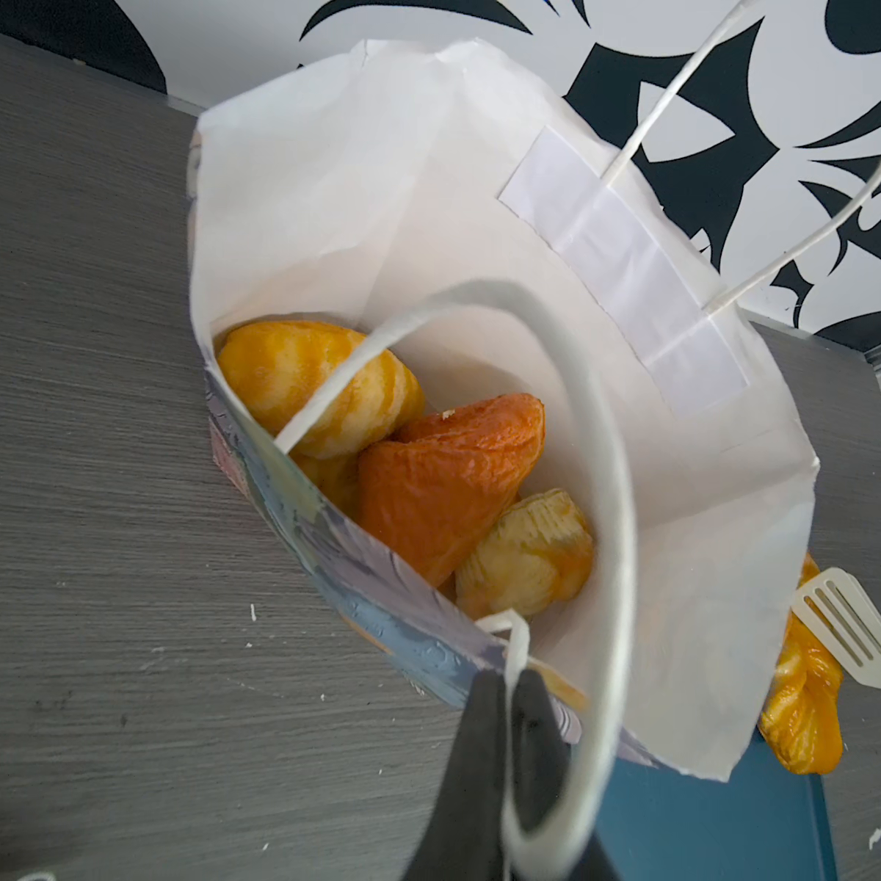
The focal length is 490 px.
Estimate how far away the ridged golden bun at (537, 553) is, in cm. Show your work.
Real span ≈ 7.9 cm
Edges: (455, 590), (590, 530)
Span in the image = √((590 − 455)² + (590 − 530)²) = 148 px
Depth = focal length × real span / span in the image = 490 × 7.9 / 148 = 26.2 cm
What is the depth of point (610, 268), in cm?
21.2
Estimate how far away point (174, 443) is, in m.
0.335
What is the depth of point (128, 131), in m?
0.403
